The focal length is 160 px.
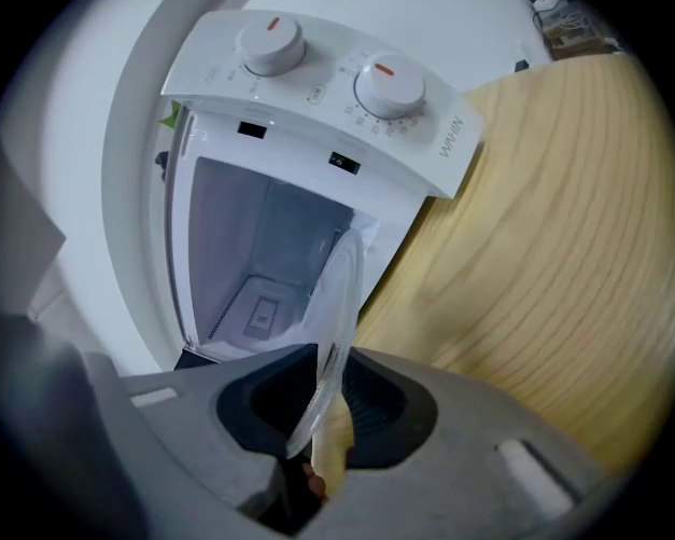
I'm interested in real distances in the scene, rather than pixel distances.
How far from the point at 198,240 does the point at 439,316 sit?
0.255 metres

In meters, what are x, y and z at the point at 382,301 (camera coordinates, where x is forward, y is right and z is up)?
(0.184, 0.053, -0.036)

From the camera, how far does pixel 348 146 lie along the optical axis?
10.2cm

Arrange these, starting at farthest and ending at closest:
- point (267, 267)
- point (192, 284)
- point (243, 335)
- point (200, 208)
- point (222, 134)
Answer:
point (267, 267) → point (243, 335) → point (192, 284) → point (200, 208) → point (222, 134)

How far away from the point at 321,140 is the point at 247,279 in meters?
0.396

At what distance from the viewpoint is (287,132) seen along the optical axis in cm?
9.8

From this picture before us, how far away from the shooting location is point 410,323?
0.143 metres

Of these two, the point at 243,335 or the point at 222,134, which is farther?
the point at 243,335

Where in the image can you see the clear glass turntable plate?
[334, 308]

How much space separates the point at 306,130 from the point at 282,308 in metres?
0.389

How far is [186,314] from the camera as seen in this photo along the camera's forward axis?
17.2cm

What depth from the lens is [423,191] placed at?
12.4cm

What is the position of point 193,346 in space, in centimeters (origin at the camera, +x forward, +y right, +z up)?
(20.2, -23.9, -12.8)

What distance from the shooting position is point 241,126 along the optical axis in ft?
0.295

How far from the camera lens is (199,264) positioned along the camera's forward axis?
16.8cm

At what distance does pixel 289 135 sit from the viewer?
9.9 centimetres

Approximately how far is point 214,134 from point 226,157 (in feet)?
0.077

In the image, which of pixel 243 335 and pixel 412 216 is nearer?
pixel 412 216
